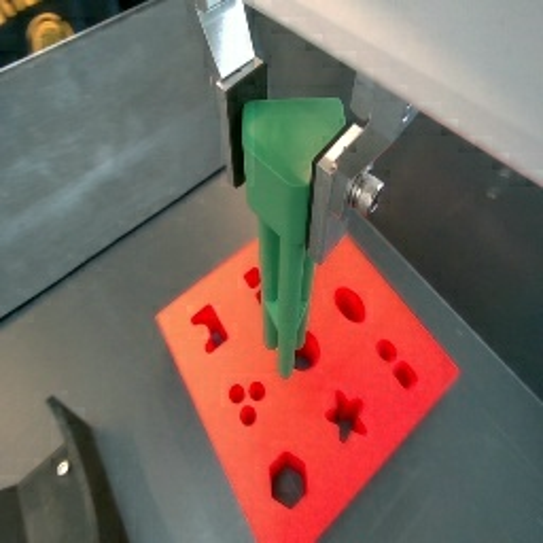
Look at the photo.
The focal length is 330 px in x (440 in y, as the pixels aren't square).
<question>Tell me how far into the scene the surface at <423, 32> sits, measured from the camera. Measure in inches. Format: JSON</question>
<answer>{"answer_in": 2.6}</answer>
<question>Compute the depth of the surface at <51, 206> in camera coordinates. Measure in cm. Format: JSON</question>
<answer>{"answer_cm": 44.6}</answer>
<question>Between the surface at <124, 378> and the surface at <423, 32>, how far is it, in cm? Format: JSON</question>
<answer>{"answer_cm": 40.0}</answer>
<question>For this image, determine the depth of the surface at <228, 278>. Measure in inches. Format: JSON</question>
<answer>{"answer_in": 15.2}</answer>
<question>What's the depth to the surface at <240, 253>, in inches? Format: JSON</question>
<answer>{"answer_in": 15.8}</answer>
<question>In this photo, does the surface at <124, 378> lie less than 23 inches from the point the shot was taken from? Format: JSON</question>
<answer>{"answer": true}</answer>
